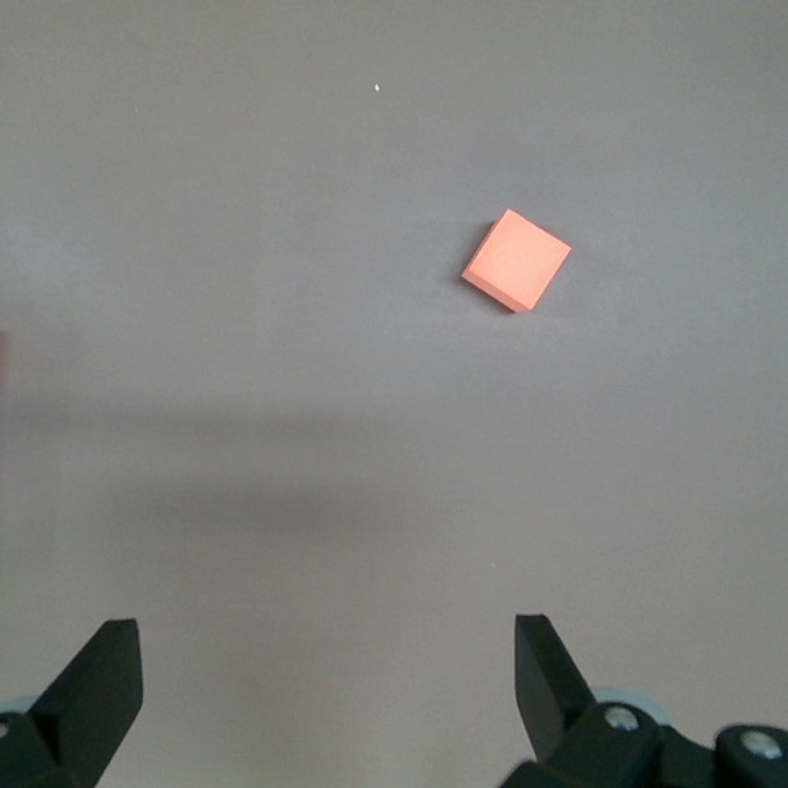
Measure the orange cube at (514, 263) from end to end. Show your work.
Physical size ≈ 6.5 cm
Edge pixels: (494, 297), (537, 227)
Size in the image = sqrt((537 - 494)^2 + (297 - 227)^2) = 82 px
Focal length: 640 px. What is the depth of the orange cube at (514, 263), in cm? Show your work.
Distance = focal length * physical size / size in the image = 640 * 6.5 / 82 = 50.7 cm
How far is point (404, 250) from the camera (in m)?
0.580
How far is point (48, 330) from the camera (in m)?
0.603
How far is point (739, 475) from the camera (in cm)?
58.6
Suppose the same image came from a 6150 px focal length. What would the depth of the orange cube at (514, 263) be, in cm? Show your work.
Distance = focal length * physical size / size in the image = 6150 * 6.5 / 82 = 487.5 cm
